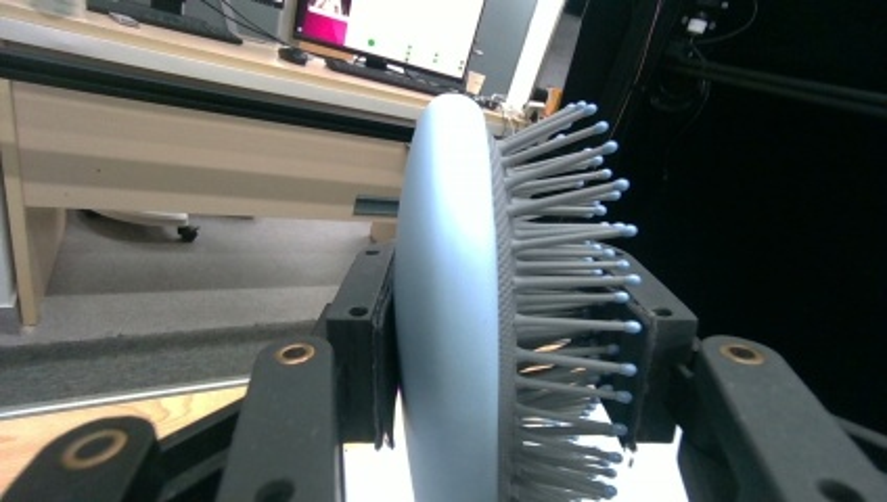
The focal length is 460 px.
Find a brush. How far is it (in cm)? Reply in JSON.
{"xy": [513, 279], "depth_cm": 8.5}
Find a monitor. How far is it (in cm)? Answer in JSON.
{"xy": [411, 34], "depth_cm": 155.3}
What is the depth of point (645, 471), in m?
0.380
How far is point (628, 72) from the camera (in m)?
1.226
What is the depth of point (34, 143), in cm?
97.9
